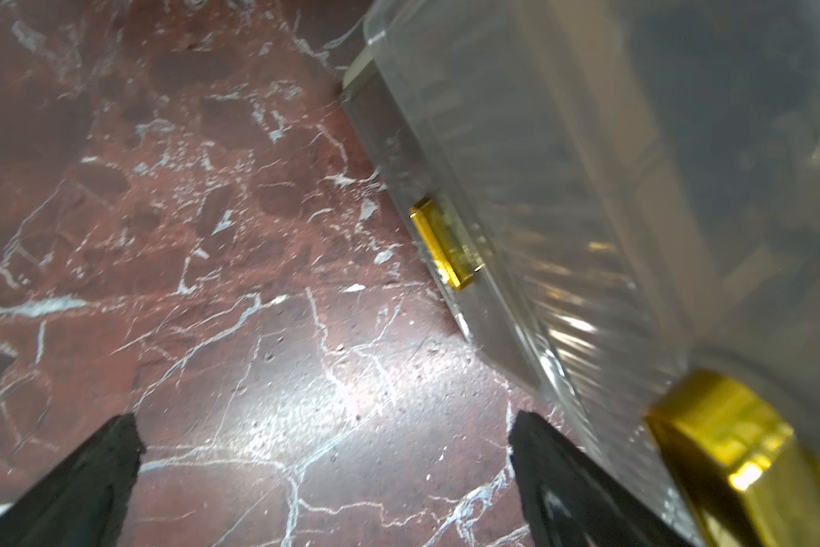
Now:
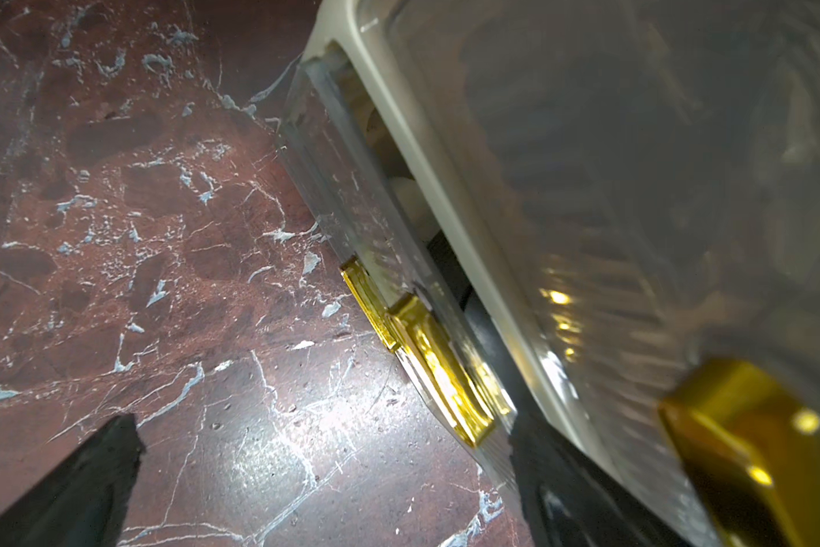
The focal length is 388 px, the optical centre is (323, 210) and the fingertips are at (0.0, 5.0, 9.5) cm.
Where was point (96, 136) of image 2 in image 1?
[177, 65]
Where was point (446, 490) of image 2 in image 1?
[476, 442]
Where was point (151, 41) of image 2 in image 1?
out of view
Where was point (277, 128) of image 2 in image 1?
[348, 76]
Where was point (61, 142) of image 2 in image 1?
[144, 67]
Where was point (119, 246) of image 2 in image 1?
[191, 173]
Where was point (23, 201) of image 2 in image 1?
[104, 119]
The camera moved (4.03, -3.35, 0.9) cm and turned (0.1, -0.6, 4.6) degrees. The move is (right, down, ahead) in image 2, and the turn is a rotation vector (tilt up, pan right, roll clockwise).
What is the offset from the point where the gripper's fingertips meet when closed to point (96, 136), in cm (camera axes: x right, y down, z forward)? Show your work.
Match in image 1: (177, 65)
Lens distortion: small
Without the rotation = (177, 65) rotated by (-0.1, 0.6, -4.6) degrees = (171, 78)
Shift in x = 171 - 96 = 75 px
Pixels from centre = 171 - 323 = -152 px
Depth = (focal length * move right - pixels from centre * move ahead) / shift = (388 * 4.03 - (-152) * 0.9) / 75 = (1563.64 - (-136.8)) / 75 = 1700.44 / 75 = 22.7 cm
Right of the camera ~ -13.3 cm
Down from the camera ~ -4.1 cm
Offset = (right, down, depth) - fingertips = (-13.3, -4.1, 22.7) - (0.0, 5.0, 9.5) = (-13.3, -9.1, 13.2) cm
Is that point where the fingertips would close? no
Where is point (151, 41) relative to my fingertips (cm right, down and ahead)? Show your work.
Match in image 1: out of view, so can't triangulate
Estimated depth ~ 22.8 cm
Right of the camera ~ -10.1 cm
Down from the camera ~ -9.3 cm
Offset = (right, down, depth) - fingertips = (-10.1, -9.3, 22.8) - (0.0, 5.0, 9.5) = (-10.1, -14.3, 13.3) cm
Is that point where the fingertips would close? no
